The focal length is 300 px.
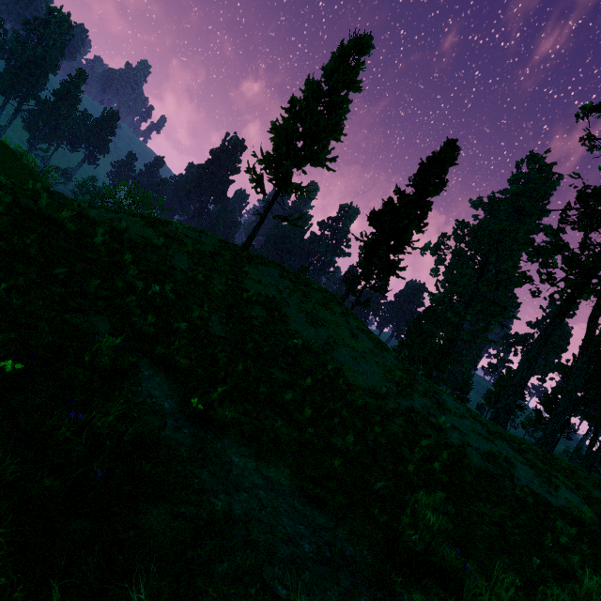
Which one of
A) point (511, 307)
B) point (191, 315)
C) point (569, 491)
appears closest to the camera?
point (191, 315)

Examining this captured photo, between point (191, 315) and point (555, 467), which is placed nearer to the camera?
point (191, 315)

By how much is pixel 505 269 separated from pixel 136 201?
234 ft

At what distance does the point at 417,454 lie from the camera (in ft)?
26.9

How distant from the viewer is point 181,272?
41.5ft

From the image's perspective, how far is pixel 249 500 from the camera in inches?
120

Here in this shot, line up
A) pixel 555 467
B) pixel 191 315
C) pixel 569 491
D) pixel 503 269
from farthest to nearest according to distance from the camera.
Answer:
1. pixel 503 269
2. pixel 555 467
3. pixel 569 491
4. pixel 191 315

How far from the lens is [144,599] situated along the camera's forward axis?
1616mm

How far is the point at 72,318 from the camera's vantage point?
4488mm

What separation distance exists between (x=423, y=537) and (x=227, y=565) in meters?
2.50

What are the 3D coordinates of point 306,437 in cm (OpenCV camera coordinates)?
(12, 270, 593)

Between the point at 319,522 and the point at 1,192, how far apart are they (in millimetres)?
9275

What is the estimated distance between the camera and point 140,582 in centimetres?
164

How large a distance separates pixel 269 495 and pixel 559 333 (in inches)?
3288

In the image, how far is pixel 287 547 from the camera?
104 inches

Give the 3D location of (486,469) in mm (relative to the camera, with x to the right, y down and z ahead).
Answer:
(6121, 5535, 9867)

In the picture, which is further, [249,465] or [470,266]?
[470,266]

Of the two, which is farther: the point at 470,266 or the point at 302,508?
the point at 470,266

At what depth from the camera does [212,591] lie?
1.97 metres

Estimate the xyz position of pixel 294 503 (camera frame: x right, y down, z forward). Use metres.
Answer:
(-0.07, 2.28, 3.38)

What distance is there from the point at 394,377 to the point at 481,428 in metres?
4.41

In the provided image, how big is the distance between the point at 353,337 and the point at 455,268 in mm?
63973

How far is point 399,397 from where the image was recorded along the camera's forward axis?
12.9 meters
